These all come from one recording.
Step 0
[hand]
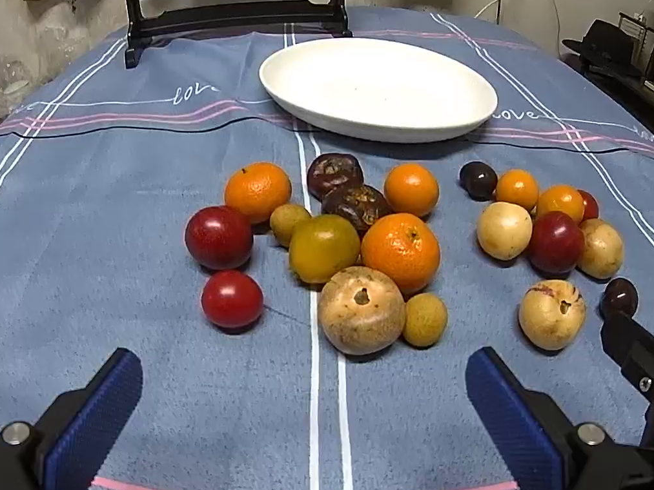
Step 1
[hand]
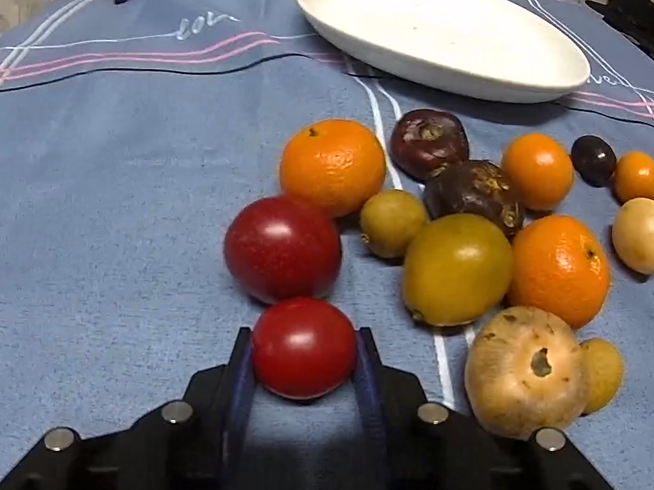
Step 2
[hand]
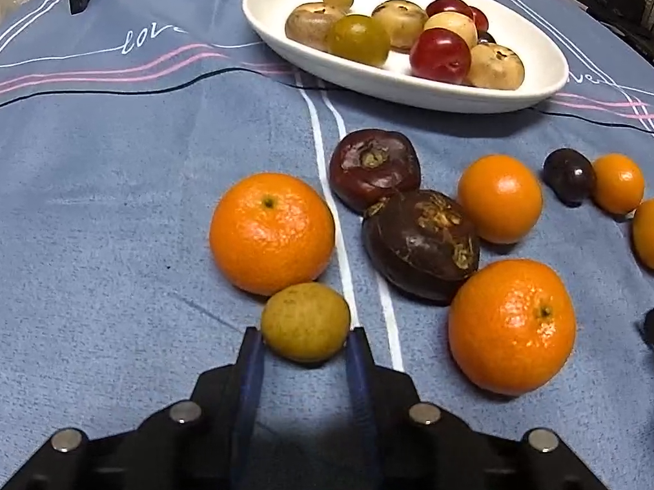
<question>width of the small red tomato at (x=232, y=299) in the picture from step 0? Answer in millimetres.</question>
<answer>About 33 millimeters</answer>
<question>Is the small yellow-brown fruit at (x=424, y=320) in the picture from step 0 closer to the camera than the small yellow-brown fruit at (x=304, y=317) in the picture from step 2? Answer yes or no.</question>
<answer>No</answer>
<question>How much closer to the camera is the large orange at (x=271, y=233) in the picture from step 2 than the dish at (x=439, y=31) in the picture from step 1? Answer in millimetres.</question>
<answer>183 millimeters</answer>
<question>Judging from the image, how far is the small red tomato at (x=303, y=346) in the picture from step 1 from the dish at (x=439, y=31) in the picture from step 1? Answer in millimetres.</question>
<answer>About 324 millimeters</answer>
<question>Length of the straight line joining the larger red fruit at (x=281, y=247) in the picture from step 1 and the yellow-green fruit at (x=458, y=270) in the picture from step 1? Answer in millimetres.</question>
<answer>About 57 millimeters</answer>
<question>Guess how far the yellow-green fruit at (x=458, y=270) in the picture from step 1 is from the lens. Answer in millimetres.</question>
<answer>About 120 millimeters</answer>
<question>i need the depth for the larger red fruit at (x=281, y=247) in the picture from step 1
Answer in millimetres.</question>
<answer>About 121 millimeters</answer>
